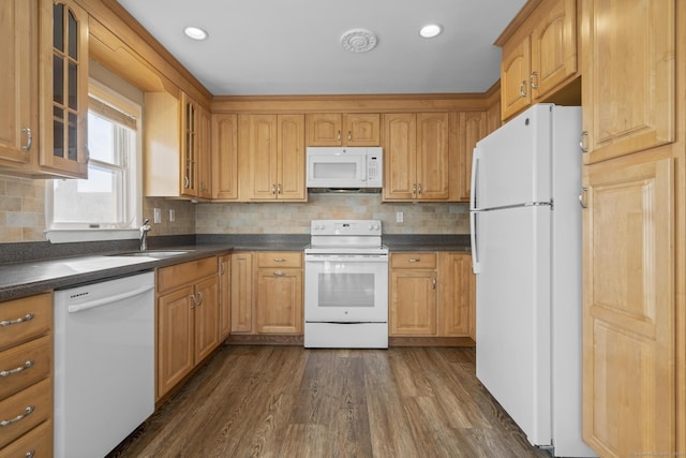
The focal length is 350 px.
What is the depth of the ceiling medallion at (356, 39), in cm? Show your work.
Edges: (340, 40), (377, 40)
Physical span ≈ 25.8 cm
Apparent span = 377 - 340 = 37 px
Distance from the camera = focal length × physical span / apparent span = 350 × 25.8 / 37 = 244.1 cm
